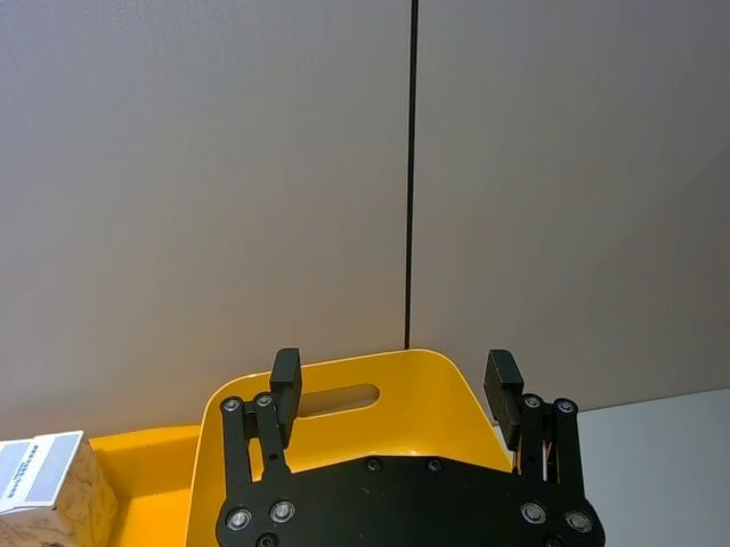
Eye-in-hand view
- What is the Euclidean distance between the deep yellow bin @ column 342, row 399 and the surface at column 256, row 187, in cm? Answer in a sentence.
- The distance from the deep yellow bin @ column 342, row 399 to the surface at column 256, row 187 is 21.4 centimetres.
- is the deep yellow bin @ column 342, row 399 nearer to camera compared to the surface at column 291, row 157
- No
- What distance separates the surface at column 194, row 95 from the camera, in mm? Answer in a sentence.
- From where the picture was taken, the surface at column 194, row 95 is about 255 millimetres away.
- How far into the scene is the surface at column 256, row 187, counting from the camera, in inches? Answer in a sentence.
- The surface at column 256, row 187 has a depth from the camera of 11.4 inches.
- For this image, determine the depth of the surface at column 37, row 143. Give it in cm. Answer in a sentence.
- The z-distance from the camera to the surface at column 37, row 143 is 25.6 centimetres.
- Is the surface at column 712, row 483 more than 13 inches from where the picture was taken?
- Yes
